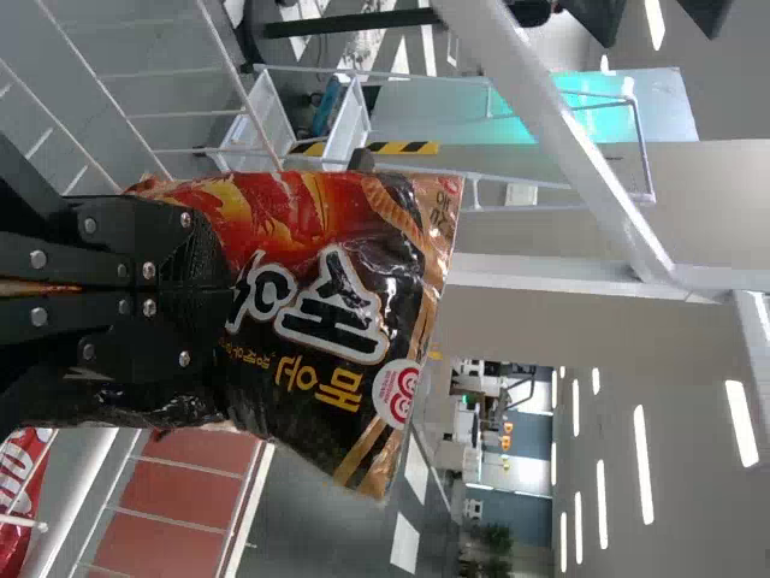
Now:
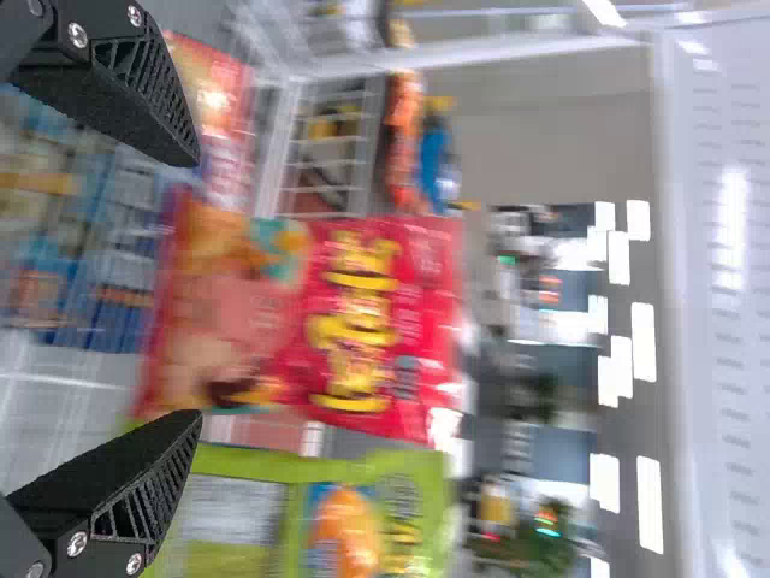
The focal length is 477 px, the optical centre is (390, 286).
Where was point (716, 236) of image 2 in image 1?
out of view
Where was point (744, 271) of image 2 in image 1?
out of view
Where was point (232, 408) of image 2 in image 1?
out of view
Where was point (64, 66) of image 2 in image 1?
on the gripper
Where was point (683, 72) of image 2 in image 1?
out of view
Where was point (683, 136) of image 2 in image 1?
out of view
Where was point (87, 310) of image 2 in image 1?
out of view
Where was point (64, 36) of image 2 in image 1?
moved
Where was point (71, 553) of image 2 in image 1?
on the gripper
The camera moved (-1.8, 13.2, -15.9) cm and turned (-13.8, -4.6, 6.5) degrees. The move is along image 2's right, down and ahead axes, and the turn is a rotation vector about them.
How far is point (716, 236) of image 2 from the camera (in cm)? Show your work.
Same point in image 1: out of view, so can't triangulate
Estimated depth ≈ 32.4 cm
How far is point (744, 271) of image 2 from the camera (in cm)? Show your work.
Same point in image 1: out of view, so can't triangulate
Estimated depth ≈ 31.3 cm
